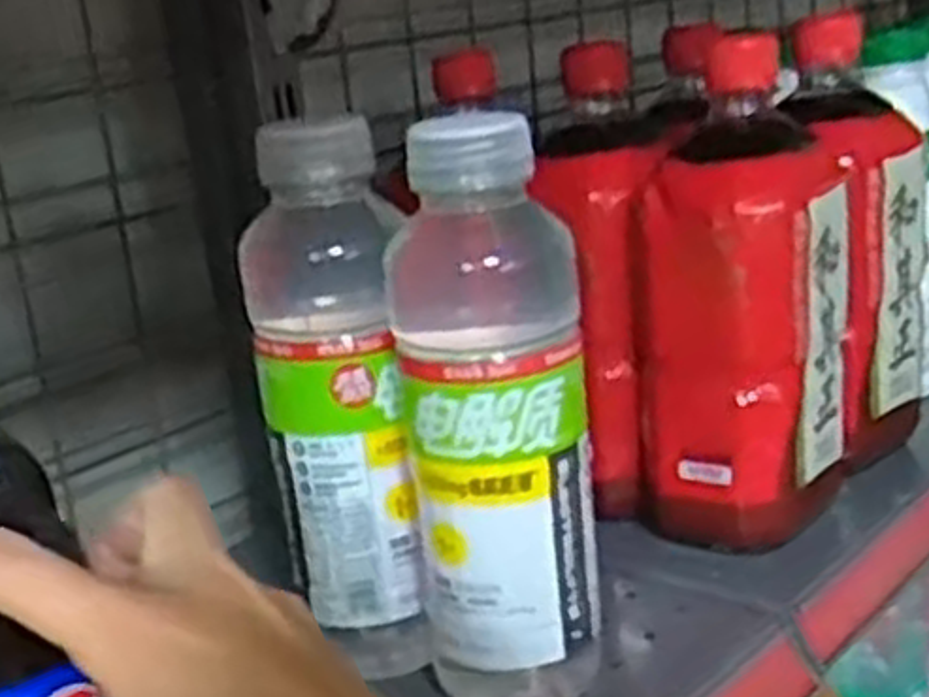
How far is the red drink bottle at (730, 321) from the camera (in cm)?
57.0
